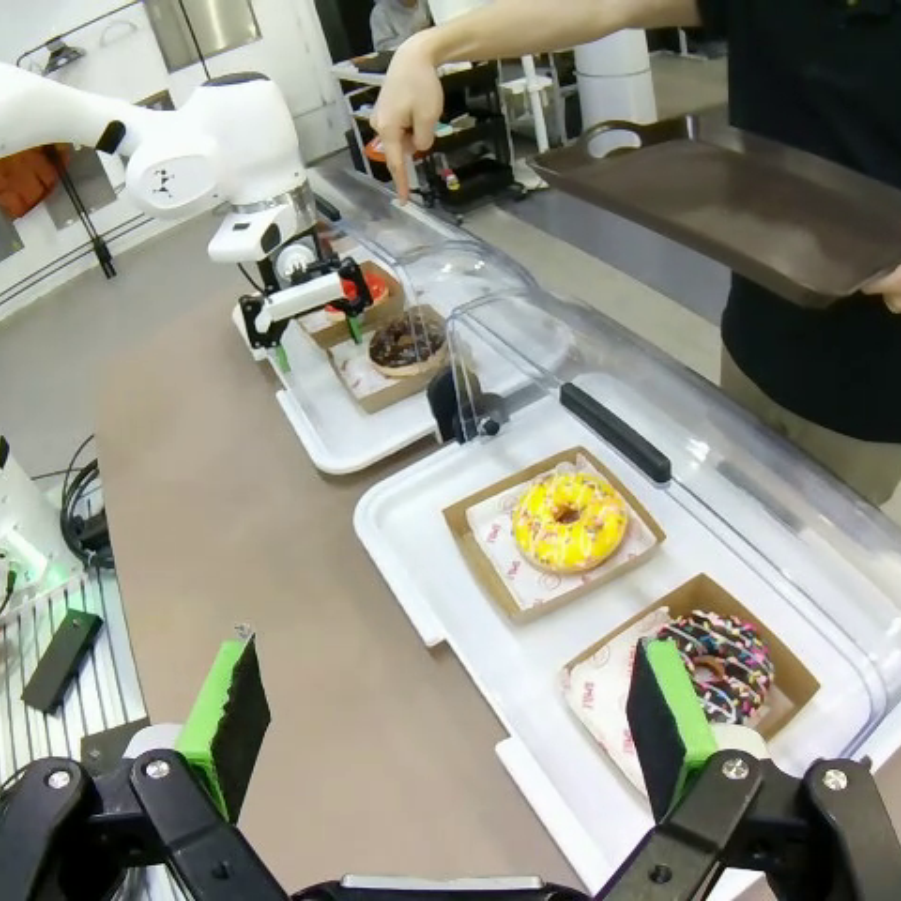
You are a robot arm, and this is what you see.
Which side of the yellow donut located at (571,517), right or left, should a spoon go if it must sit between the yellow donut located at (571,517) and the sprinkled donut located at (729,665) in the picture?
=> right
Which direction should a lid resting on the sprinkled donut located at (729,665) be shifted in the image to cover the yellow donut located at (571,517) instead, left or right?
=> left
